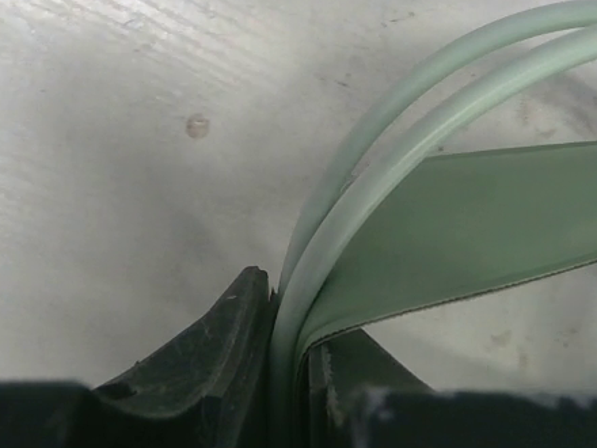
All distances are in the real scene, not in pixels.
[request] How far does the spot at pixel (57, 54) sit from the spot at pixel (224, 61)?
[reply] 0.042m
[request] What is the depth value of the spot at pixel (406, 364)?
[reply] 0.205m
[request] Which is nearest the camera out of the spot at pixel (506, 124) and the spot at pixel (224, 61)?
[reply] the spot at pixel (224, 61)
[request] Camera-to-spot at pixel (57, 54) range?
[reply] 0.147m
